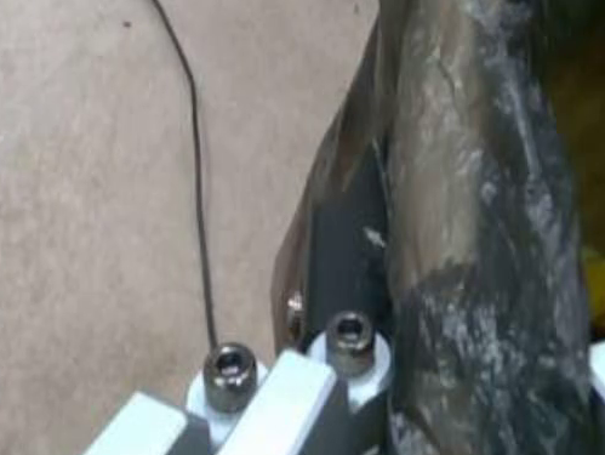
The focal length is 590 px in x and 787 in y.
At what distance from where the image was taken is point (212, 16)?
79.2 centimetres

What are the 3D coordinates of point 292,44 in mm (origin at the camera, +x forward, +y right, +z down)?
(748, -11, -175)

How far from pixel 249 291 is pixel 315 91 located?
21.7 centimetres

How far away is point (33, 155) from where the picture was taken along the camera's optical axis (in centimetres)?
70.5

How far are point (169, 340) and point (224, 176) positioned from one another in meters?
0.155

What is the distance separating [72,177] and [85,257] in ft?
0.308

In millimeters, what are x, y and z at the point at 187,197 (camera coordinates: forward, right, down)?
(651, -123, -25)

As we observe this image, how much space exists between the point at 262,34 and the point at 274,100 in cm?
9.5

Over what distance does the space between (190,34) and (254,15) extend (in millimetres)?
85

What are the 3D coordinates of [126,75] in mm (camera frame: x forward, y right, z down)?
(754, -221, -145)

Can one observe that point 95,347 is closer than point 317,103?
Yes

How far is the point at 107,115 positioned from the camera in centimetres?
72.5

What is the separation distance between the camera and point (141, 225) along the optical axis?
2.098ft

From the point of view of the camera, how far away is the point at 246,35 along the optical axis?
766 mm

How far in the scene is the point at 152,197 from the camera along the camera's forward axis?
656 millimetres

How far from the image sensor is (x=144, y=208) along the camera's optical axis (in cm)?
65.0

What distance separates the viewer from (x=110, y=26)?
80.4 centimetres

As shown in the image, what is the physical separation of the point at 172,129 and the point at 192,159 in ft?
0.157

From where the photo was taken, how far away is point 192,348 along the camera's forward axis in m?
0.564
